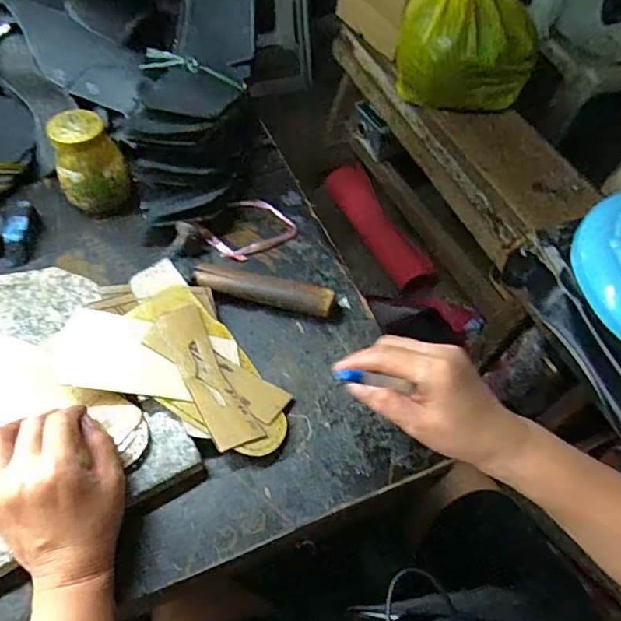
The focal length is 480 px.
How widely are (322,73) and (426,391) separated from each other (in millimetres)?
1978

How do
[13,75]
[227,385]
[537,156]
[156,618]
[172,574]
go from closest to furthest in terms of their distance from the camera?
[172,574], [227,385], [156,618], [13,75], [537,156]

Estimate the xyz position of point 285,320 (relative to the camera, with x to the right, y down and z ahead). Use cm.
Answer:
(-2.5, 1.1, 47.4)

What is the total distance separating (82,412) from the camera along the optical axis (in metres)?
0.353

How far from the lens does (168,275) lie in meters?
0.465

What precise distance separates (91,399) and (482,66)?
1.028m

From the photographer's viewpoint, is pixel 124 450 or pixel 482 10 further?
pixel 482 10

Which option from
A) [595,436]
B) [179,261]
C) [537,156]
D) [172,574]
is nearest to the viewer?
[172,574]

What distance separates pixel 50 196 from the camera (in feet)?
1.853

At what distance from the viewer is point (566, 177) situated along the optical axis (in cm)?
98.7

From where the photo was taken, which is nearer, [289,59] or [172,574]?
[172,574]

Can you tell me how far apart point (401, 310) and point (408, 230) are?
12.67 inches

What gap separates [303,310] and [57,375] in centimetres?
22.2

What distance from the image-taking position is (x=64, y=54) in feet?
1.886

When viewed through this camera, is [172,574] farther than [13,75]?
No

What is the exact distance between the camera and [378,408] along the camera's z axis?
0.336 metres

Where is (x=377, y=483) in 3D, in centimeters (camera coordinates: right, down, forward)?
(5.4, 14.1, 38.6)

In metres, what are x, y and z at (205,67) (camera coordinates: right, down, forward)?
(-0.125, -0.285, 0.591)

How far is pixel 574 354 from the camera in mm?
616

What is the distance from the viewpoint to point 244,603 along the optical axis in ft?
1.856

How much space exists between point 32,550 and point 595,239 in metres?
0.672

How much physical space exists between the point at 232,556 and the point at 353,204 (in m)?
1.287

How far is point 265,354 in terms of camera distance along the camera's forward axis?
45.2 centimetres
